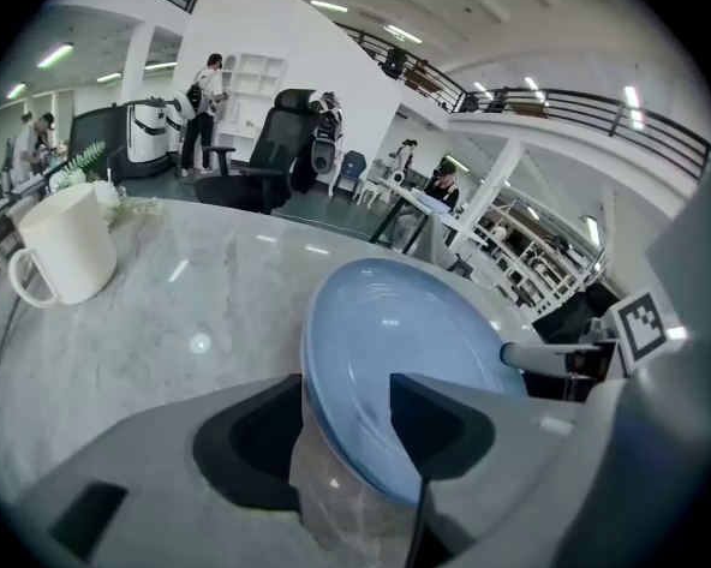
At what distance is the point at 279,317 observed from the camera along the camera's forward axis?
16.6 centimetres

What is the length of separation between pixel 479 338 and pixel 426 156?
6.596 metres

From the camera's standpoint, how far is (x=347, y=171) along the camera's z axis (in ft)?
9.298

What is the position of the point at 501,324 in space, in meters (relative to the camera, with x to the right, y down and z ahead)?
(0.343, 0.094, 0.358)

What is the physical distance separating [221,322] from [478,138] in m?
5.580

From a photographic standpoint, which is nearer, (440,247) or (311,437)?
(311,437)

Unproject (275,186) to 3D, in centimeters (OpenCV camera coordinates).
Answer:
(-47.7, -59.2, 96.3)

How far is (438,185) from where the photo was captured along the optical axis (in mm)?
1882

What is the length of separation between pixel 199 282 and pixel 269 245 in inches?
4.22

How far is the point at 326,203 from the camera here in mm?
2592

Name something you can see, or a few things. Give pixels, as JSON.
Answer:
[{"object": "blue plate", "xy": [410, 360]}]

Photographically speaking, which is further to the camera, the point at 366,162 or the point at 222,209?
the point at 366,162

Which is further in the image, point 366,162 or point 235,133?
point 366,162

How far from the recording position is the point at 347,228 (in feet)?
7.287

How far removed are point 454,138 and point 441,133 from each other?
1.464 feet

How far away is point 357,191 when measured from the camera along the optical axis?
306.5cm

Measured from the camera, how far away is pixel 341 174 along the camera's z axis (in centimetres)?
285.8

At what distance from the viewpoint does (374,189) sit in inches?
115.43
